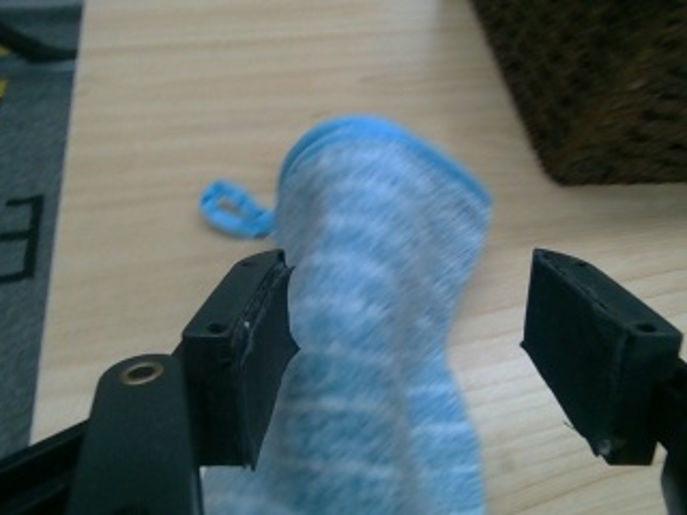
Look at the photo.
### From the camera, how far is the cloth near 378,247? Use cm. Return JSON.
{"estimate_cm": 13.2}

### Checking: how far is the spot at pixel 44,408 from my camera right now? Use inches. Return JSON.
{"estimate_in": 6.9}

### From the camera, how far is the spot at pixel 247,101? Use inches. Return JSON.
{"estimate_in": 10.4}

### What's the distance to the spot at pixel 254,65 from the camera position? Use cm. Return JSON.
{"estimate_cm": 28.1}

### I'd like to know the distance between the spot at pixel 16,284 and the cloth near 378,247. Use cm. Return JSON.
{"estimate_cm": 93.6}

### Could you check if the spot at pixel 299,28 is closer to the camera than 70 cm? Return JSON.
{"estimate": true}

